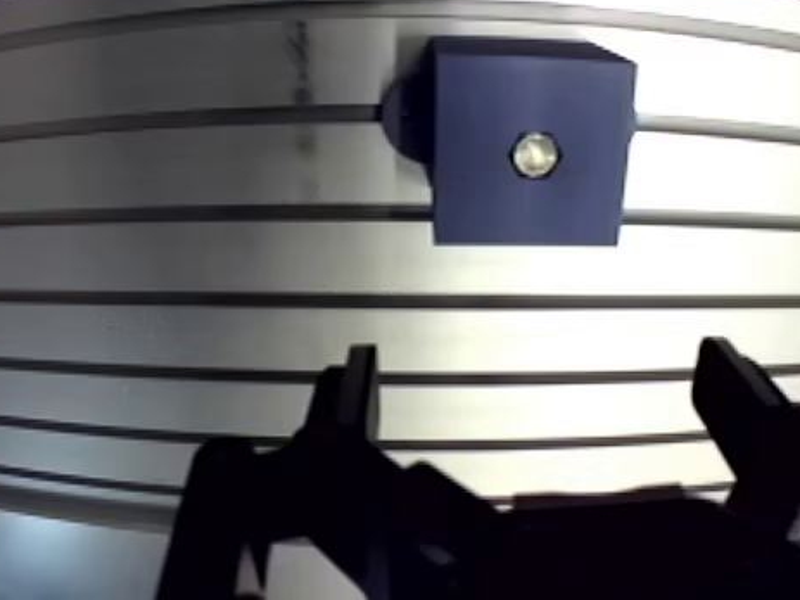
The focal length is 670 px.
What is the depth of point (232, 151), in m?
0.311
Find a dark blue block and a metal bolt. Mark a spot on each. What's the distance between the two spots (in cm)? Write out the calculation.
Dark blue block: at (517, 85), depth ≈ 23.1 cm
Metal bolt: at (534, 151), depth ≈ 24.1 cm
Offset across the image ≈ 2.3 cm
Depth offset = 24.1 - 23.1 = 1.0 cm
Distance = sqrt(offset across the image^2 + depth offset^2) = sqrt(2.3^2 + 1.0^2) = 2.5 cm
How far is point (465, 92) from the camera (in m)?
0.231
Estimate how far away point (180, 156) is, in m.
0.311
